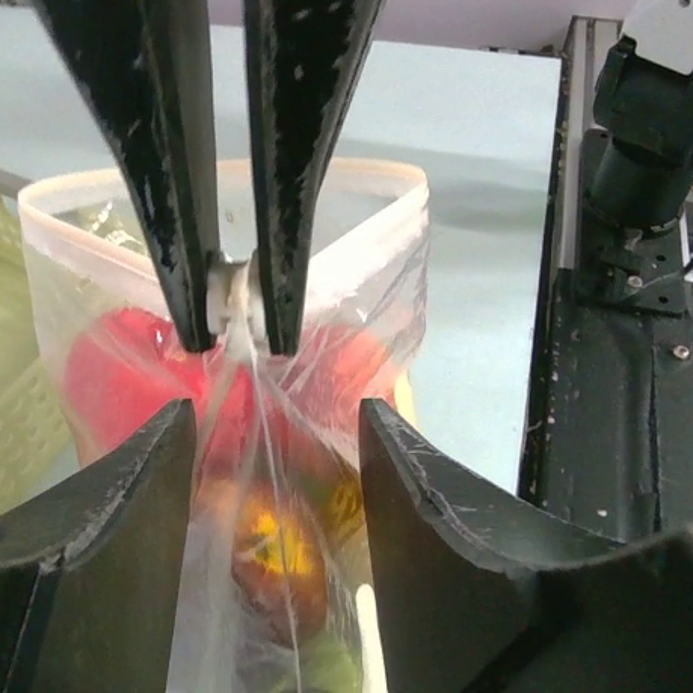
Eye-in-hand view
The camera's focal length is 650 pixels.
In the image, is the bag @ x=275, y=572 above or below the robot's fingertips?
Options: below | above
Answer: below
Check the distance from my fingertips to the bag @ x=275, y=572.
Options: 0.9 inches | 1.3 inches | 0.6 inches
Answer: 1.3 inches
